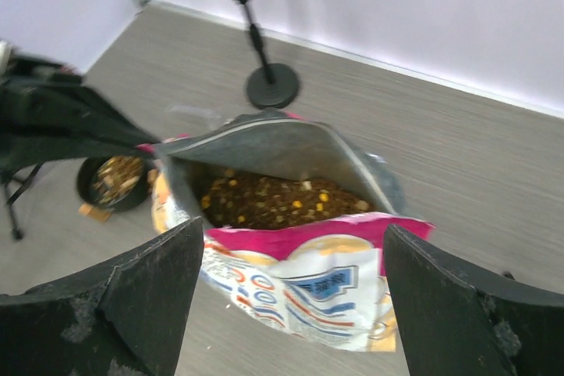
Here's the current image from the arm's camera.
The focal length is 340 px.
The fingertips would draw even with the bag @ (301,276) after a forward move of 0.036 m.
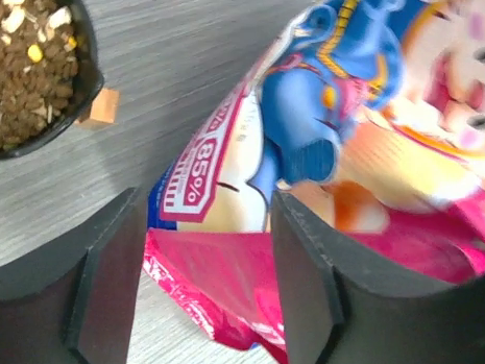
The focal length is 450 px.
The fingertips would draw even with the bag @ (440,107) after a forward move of 0.041 m.
